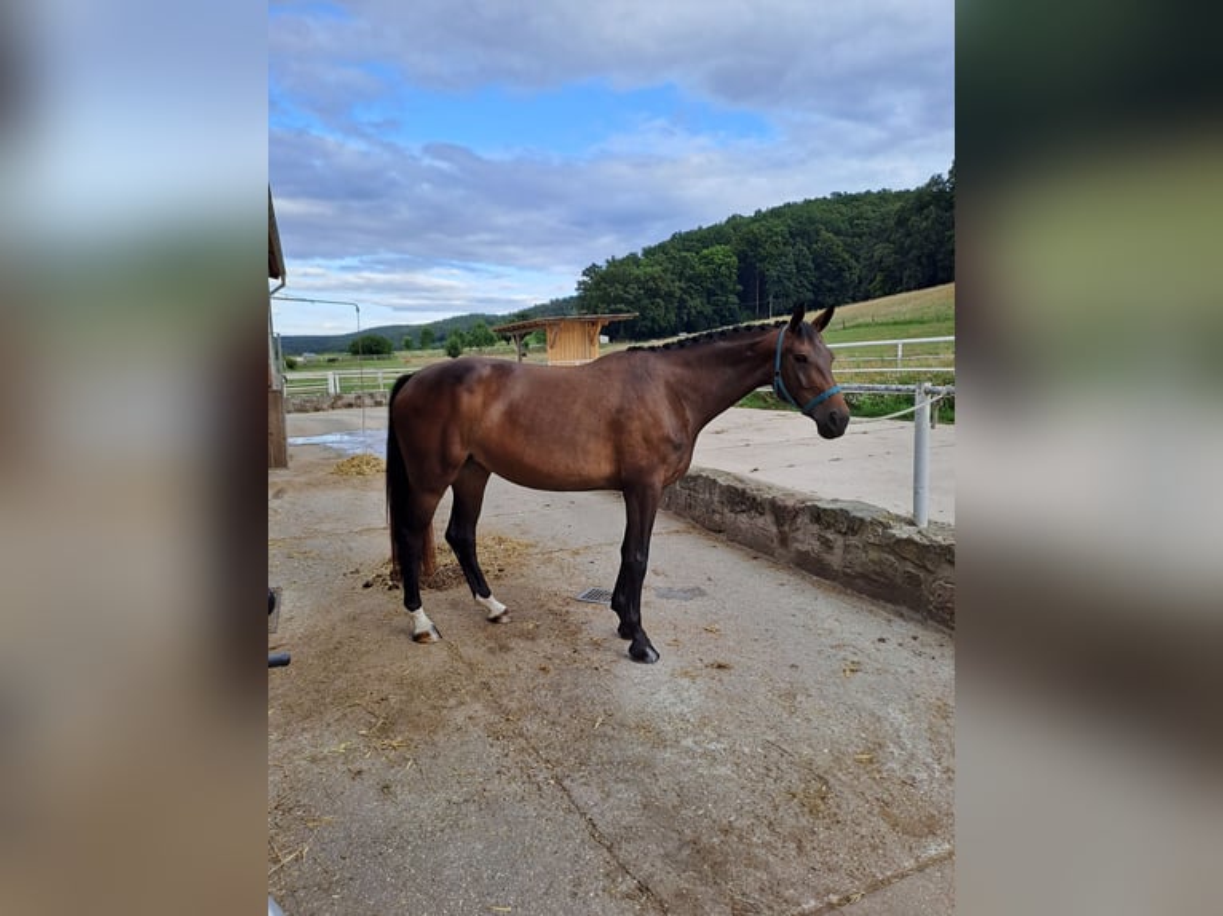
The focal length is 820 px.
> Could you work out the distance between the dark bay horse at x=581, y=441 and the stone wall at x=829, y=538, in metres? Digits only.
1.444
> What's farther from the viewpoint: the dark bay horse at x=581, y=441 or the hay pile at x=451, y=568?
hay pile
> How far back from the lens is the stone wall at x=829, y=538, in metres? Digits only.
4.330
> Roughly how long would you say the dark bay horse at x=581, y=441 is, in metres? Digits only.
2.258
